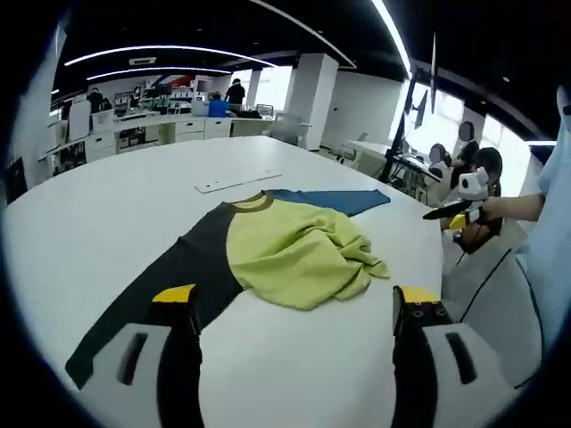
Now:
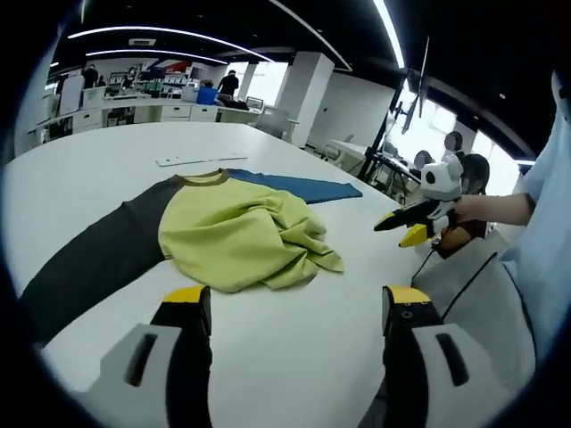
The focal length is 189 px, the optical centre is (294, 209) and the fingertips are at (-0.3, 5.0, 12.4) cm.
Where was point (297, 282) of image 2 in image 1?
[358, 291]
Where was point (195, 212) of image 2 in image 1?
[257, 240]
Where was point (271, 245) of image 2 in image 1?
[337, 264]
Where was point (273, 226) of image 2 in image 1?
[333, 247]
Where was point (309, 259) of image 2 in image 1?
[364, 271]
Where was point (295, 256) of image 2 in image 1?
[356, 270]
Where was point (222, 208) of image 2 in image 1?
[281, 234]
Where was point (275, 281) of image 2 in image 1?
[342, 294]
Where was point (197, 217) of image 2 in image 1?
[261, 245]
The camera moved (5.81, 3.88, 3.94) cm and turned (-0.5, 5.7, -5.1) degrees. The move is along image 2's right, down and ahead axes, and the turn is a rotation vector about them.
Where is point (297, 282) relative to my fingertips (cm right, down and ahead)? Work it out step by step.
Match in image 1: (358, 291)
Lens distortion: too large to triangulate
Depth ≈ 23.7 cm
Right of the camera ≈ 0.4 cm
Down from the camera ≈ 9.6 cm
From the fingertips = (right, down, depth) - fingertips = (0.4, 9.6, 23.7) - (-0.3, 5.0, 12.4) = (0.7, 4.6, 11.3) cm
If I closed now, would that point be between the fingertips? no
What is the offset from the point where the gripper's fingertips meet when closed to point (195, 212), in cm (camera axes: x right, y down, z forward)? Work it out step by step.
Match in image 1: (257, 240)
Lens distortion: too large to triangulate
Depth ≈ 27.0 cm
Right of the camera ≈ -15.5 cm
Down from the camera ≈ 0.5 cm
From the fingertips = (right, down, depth) - fingertips = (-15.5, 0.5, 27.0) - (-0.3, 5.0, 12.4) = (-15.2, -4.5, 14.6) cm
If I closed now, would that point be between the fingertips? no
